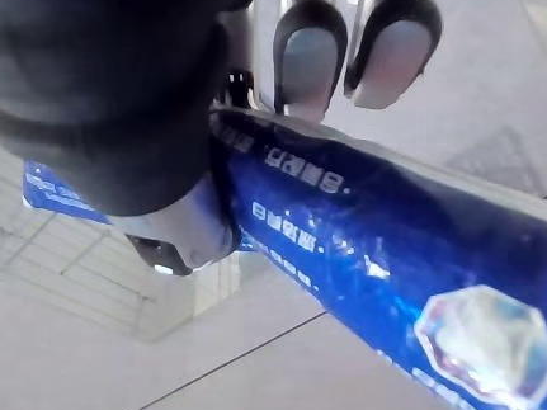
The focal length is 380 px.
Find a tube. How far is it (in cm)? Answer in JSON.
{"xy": [395, 240], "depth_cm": 7.0}
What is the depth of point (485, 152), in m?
0.504
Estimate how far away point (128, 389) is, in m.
0.642
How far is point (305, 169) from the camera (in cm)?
8.0
